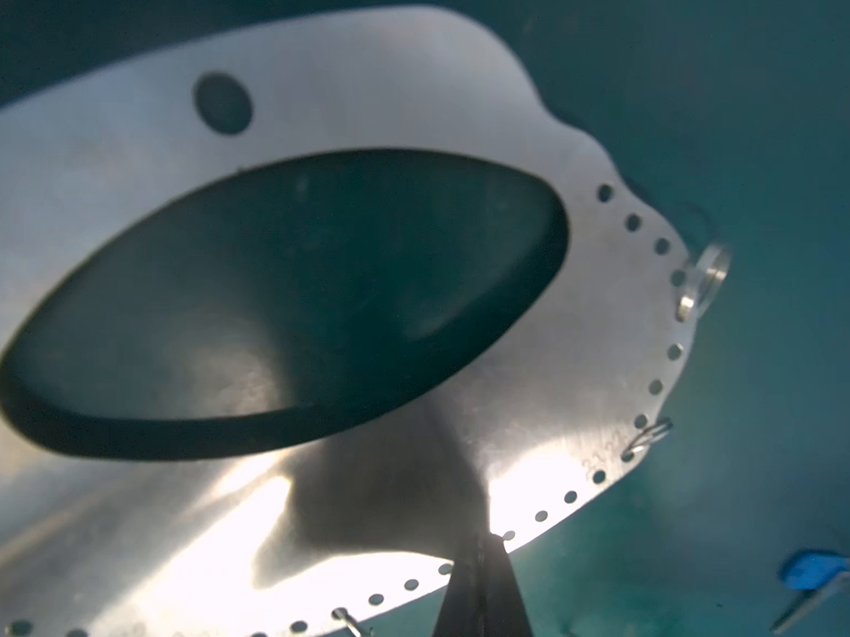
**To push the blue tag at pixel (811, 567) out of the shot without it ever being centred, should the camera turn right or left?**
Left.

**With the picture turned half a revolution, where would the blue tag at pixel (811, 567) lie relative to the gripper, right or left?**
Left.

